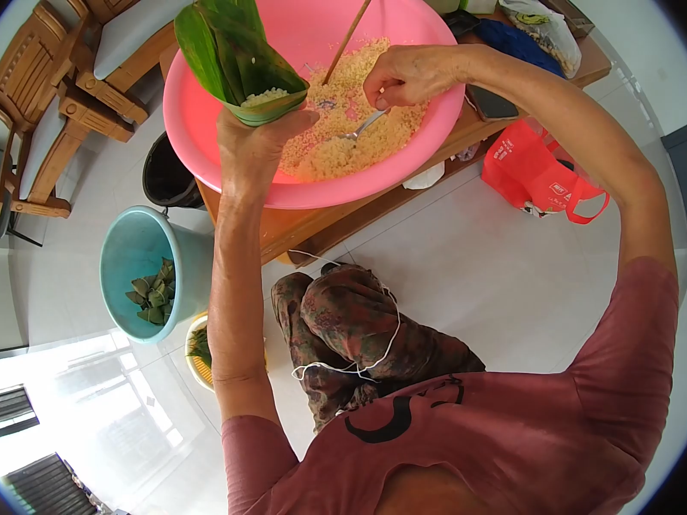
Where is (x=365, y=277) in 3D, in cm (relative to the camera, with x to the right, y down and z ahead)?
(3.7, 3.4, 44.9)

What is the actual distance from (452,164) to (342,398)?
0.65 metres

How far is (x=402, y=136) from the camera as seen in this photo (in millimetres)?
267

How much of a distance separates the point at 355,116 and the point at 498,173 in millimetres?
569

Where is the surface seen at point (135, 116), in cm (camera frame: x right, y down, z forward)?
(-97.0, -65.5, 81.4)

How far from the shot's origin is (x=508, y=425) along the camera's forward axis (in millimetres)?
143

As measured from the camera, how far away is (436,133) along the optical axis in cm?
22.9

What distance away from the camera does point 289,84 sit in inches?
7.61

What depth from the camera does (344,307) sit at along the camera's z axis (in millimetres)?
369

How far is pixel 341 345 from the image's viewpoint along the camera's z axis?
0.38 m

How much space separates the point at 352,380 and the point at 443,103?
0.44m

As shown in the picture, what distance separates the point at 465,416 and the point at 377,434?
0.11 m

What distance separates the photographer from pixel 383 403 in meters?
0.29

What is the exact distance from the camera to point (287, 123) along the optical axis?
0.19m

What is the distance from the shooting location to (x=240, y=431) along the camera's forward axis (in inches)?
7.62

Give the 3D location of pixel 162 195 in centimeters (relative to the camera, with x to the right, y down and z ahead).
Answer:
(-47.1, -15.8, 55.9)

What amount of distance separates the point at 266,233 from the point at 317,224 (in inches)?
2.76
